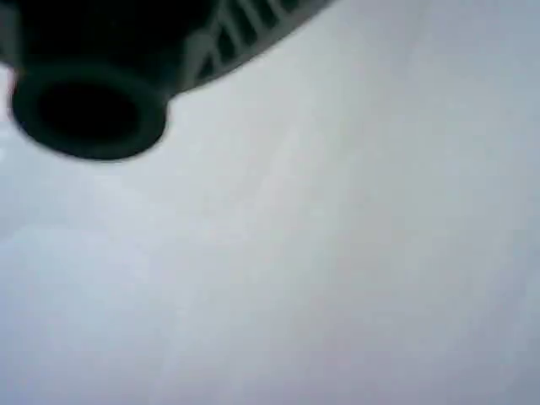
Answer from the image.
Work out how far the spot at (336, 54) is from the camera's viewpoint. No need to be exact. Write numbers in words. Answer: two hundred thirty-two millimetres
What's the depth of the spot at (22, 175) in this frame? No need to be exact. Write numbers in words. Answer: two hundred forty-six millimetres
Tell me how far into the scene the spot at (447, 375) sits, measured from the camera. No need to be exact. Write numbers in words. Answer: two hundred seventy millimetres
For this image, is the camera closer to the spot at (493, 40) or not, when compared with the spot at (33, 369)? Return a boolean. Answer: true
